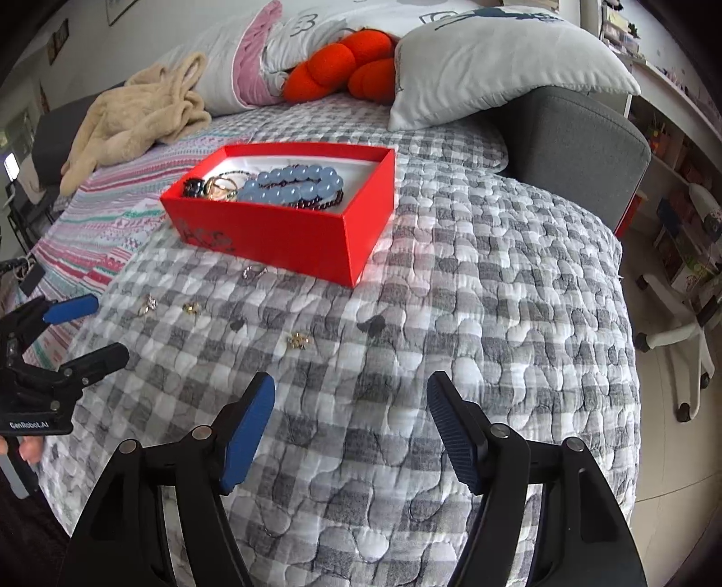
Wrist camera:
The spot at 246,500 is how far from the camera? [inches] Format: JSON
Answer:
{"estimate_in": 4.0}
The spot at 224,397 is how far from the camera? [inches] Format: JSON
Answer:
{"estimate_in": 5.4}
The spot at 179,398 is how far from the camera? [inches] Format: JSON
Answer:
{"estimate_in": 5.4}
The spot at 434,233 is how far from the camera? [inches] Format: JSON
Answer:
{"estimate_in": 8.0}
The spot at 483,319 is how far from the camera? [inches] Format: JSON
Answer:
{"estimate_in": 6.1}
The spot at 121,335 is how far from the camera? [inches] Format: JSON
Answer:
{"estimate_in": 6.5}
